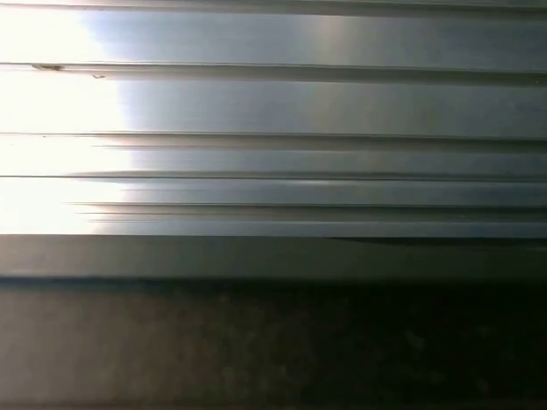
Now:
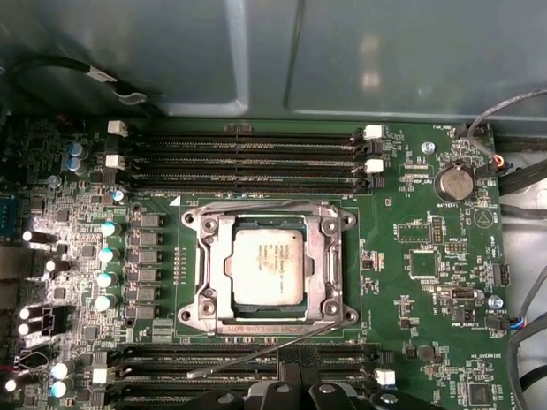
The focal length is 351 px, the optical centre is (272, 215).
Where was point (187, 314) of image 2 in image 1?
out of view
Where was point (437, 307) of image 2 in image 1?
out of view
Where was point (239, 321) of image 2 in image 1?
out of view
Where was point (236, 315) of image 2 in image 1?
out of view
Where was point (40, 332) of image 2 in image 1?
out of view
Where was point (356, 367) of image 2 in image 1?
out of view
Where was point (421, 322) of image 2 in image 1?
out of view
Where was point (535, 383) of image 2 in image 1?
out of view
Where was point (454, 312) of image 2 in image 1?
out of view
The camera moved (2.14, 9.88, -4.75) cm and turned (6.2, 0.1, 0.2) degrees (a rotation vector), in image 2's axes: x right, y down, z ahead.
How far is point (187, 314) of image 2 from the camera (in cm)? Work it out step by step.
Match in image 1: out of view, so can't triangulate
Estimated depth ≈ 20.1 cm
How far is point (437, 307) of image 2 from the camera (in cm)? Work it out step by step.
Match in image 1: out of view, so can't triangulate
Estimated depth ≈ 20.5 cm
